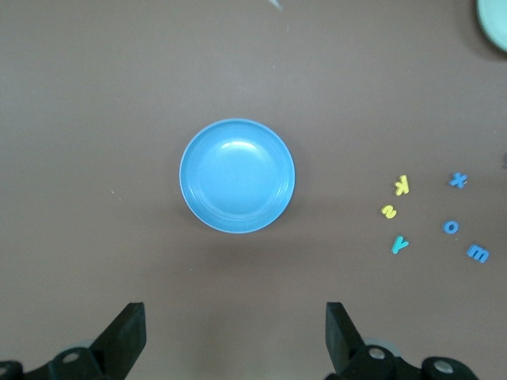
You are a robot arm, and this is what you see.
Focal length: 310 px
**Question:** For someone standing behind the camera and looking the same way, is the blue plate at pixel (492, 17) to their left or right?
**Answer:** right

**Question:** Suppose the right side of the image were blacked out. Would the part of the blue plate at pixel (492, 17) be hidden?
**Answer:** yes

